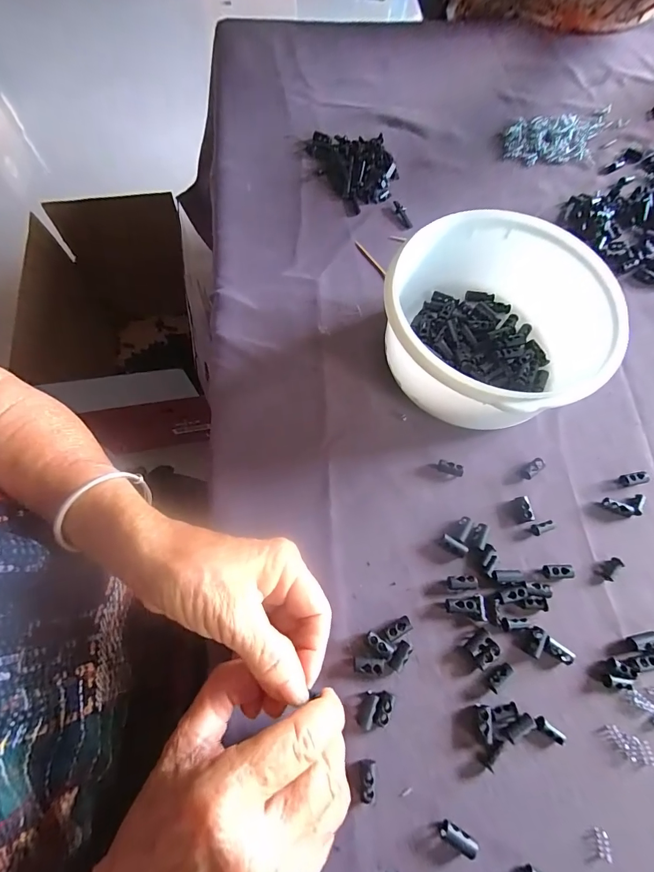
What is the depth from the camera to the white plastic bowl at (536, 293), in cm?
29.8
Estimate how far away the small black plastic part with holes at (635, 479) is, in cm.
29.4
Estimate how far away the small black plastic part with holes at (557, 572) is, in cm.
26.9
